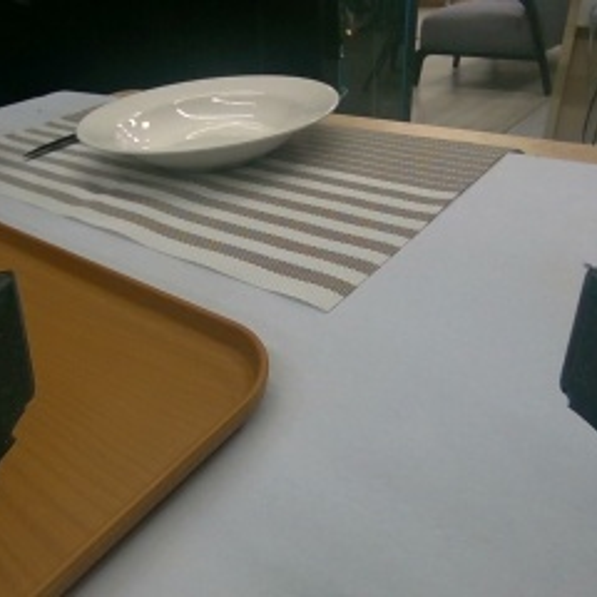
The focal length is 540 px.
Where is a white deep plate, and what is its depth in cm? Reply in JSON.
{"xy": [197, 125], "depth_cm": 49.5}
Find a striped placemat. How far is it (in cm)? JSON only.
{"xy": [297, 220], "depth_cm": 33.4}
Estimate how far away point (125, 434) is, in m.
0.195
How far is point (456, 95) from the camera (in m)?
3.024
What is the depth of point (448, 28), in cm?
218.1
